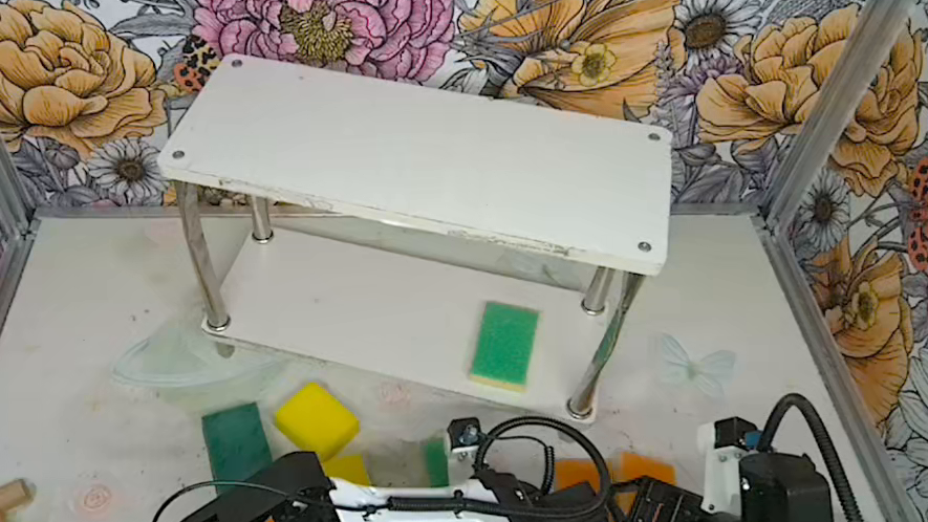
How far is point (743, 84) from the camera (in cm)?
112.3
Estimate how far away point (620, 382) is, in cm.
104.5
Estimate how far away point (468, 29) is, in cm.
105.5
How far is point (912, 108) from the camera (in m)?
0.99
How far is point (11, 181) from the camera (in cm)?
121.5
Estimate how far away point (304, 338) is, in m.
1.01
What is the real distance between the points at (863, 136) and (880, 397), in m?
0.35
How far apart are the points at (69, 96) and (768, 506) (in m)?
0.99
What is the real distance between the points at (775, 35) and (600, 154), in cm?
44.2
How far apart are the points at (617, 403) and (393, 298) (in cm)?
31.7
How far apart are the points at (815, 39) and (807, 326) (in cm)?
40.0
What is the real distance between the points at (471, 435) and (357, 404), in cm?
24.2
